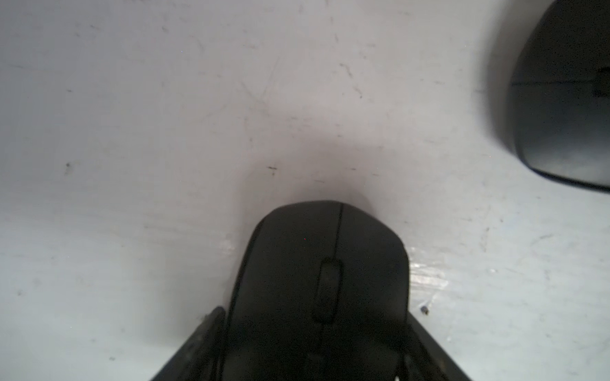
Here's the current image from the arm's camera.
Range to pixel [423, 234]? Reply in plain English.
That's 8.8 cm.
What's the camera depth reading for pixel [262, 215]? Reply in plain English.
8.9 cm, roughly.
Looking at this photo, what's the depth of pixel [474, 31]? Reply in plain English.
Somewhere near 7.2 cm.
pixel [438, 259] vs pixel [579, 104], which is further away
Reply in plain English.
Farther: pixel [438, 259]
Estimate how far pixel [579, 104] lies from pixel [486, 102] in the physical scene. Reply in plain English.
Roughly 2.1 cm.
How distant is pixel [438, 259] from pixel [423, 234]? Reply in plain English.
roughly 1.2 cm
If I drew a straight line from pixel [474, 31] to pixel [206, 159], how long would it be? Reply in plain English.
roughly 9.8 cm
How far into the scene is pixel [206, 159], counting from the camera? Reply in plain English.
That's 8.5 cm.
